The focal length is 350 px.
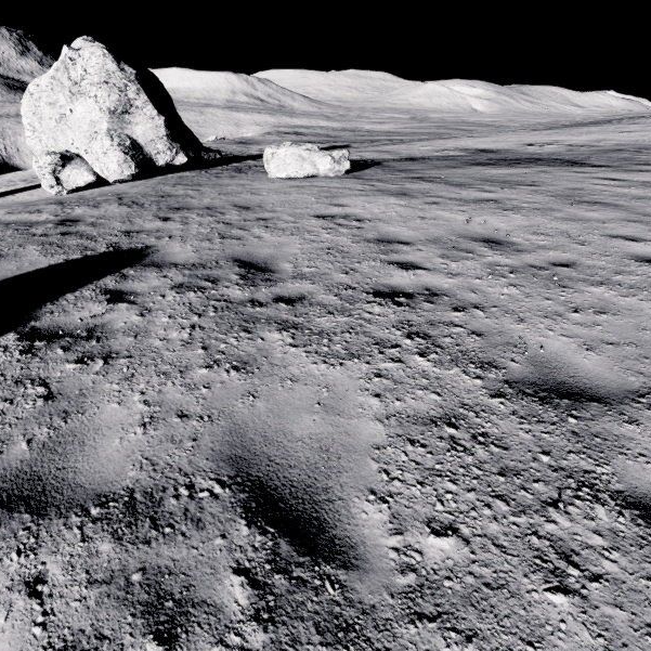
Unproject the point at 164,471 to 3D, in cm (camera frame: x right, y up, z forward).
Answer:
(-111, -100, 236)

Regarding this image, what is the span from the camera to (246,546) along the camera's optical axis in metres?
1.95

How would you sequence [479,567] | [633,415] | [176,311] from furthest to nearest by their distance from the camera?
[176,311], [633,415], [479,567]

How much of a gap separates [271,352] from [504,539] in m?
2.41

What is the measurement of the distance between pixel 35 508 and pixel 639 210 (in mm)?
10646

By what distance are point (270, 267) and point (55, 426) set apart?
3.50 metres

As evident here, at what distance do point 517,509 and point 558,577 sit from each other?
0.37 meters

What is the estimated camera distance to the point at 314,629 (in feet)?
5.34

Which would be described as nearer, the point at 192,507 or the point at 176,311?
the point at 192,507

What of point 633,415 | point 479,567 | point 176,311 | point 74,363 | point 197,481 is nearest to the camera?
point 479,567

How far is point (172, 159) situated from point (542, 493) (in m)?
19.1

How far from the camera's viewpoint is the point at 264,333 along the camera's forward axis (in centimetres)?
384

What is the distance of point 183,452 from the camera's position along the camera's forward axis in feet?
8.18

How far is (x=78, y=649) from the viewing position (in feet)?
5.15

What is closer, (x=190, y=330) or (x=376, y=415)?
(x=376, y=415)

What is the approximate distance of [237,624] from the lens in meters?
1.65

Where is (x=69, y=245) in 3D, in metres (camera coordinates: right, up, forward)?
(-4.84, 1.52, 6.55)

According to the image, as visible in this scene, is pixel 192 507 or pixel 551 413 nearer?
pixel 192 507

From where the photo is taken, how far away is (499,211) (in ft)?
25.5

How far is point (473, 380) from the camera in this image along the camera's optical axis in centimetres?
310

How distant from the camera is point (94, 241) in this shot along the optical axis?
22.2ft

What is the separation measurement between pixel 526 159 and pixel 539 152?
2.81 m

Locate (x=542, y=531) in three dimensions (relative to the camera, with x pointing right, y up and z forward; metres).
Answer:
(1.25, -1.19, 1.99)
